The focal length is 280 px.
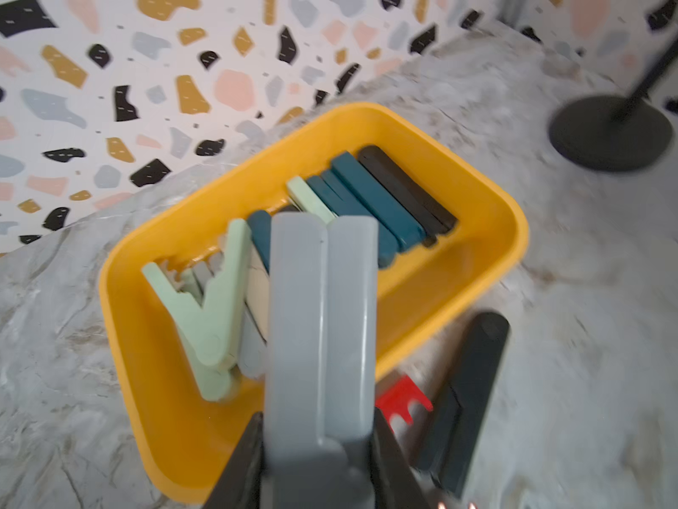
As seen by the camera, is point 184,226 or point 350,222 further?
point 184,226

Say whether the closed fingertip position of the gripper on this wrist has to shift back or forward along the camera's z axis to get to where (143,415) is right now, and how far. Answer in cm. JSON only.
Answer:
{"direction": "forward", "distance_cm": 10.2}

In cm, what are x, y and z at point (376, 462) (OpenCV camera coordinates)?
(0.9, 5.0, 7.3)

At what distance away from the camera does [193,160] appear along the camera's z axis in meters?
0.438

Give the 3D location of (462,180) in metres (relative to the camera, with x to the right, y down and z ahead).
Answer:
(0.117, -0.066, 0.292)

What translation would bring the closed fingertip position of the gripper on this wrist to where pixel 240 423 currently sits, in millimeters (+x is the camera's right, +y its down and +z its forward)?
(-81, 92, 155)

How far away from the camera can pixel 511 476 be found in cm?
23.2

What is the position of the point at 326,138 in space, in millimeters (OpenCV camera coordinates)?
(-18, -131, 352)

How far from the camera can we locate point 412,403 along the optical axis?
0.253 meters

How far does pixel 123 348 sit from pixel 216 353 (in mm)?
79

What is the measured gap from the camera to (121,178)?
0.396m

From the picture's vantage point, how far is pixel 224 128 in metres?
0.433

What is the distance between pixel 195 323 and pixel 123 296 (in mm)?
87

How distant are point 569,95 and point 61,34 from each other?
2.026ft

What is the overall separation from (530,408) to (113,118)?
0.543 m

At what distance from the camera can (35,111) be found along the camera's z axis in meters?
0.297

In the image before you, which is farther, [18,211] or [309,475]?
[18,211]

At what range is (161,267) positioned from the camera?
286 mm

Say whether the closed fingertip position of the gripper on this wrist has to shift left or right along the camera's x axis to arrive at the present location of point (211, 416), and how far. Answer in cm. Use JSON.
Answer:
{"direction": "left", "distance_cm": 11.0}

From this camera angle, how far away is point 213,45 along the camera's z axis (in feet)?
1.168

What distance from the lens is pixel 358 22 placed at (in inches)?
17.29

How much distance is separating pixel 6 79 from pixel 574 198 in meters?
0.628

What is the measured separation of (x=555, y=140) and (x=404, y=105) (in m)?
0.194

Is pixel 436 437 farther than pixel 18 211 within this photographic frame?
No

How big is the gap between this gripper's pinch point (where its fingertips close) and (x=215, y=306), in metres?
0.188

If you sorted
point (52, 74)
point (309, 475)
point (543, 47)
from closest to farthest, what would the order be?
point (309, 475)
point (52, 74)
point (543, 47)

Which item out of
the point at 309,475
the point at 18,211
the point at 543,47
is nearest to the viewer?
the point at 309,475
